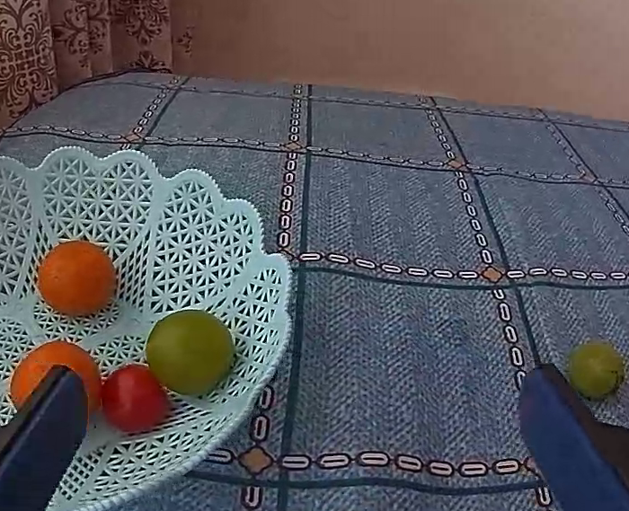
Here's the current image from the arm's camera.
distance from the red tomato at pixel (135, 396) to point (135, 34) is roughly 66.7 cm
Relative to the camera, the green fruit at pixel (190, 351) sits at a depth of 20.3 cm.
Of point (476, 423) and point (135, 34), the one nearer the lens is point (476, 423).
